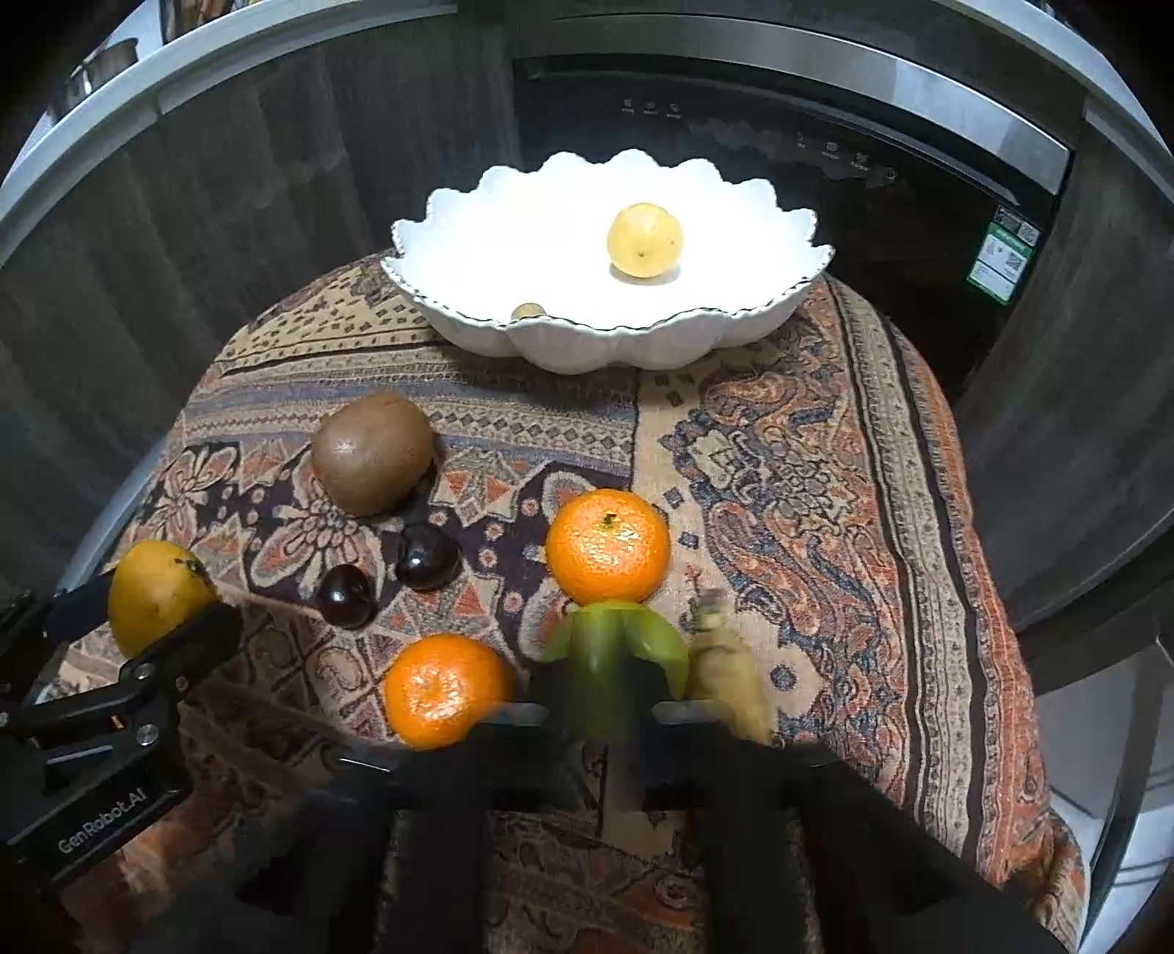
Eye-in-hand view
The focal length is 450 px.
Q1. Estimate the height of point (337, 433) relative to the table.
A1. Relative to the table, the height of point (337, 433) is 4.3 cm.

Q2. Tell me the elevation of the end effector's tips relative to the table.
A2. The tool tip's height over the table is 4.6 cm.

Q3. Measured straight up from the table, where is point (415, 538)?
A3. Measured up from the table, point (415, 538) is at 1.9 cm.

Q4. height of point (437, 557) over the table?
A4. Measured up from the table, point (437, 557) is at 1.5 cm.

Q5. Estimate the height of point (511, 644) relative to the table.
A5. Relative to the table, the height of point (511, 644) is 0.0 cm.

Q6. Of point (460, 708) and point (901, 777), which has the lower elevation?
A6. The one that's lower is point (901, 777).

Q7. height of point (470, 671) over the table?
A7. Point (470, 671) is 3.1 cm above the table.

